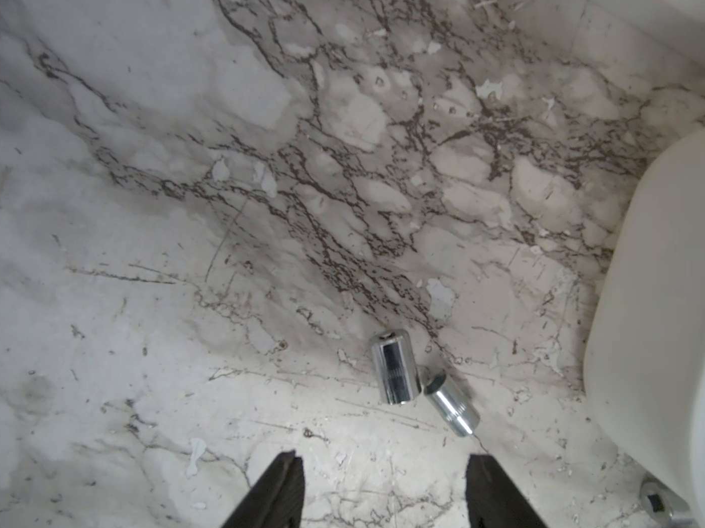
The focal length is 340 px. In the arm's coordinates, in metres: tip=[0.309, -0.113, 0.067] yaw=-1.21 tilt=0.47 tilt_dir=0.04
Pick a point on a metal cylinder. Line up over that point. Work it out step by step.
Metal cylinder: pixel (390, 346)
Where the gripper would land: (362, 394)
Error right in the image ≈ 0.010 m
Error up in the image ≈ 0.023 m
Image right, in the arm's axes = (cos(yaw), sin(yaw)) = (cos(-1.21), sin(-1.21)) = (0.353, -0.936)
Image up, in the arm's axes = (-sin(yaw), cos(yaw)) = (0.936, 0.353)
Move = error right · image right + error up · image up = 0.010 · (0.353, -0.936) + 0.023 · (0.936, 0.353) = (0.025, -0.001) m
Target = tip + move = (0.309, -0.113) + (0.025, -0.001) = (0.334, -0.114) m
Distance to move = √(0.025² + (-0.001)²) = 0.025 m
Lined up before moving (within 0.02 m)? 0.025 ≥ 0.02, so no
